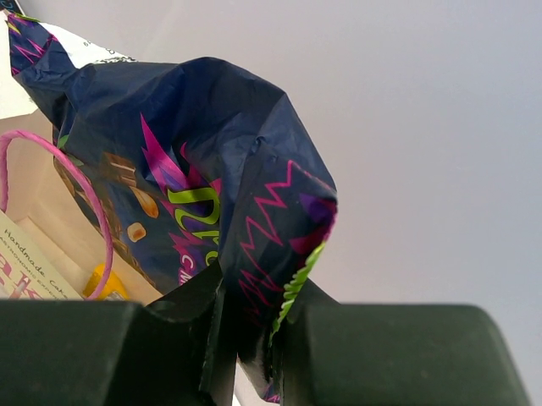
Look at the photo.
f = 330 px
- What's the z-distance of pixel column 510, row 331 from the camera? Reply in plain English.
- About 0.295m from the camera.
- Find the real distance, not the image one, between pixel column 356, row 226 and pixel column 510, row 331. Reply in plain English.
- I'd say 0.165m.
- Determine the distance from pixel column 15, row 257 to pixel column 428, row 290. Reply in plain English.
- Approximately 0.347m.
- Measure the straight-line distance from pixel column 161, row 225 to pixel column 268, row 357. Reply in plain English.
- 0.087m or so.
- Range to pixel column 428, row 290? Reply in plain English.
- About 0.327m from the camera.
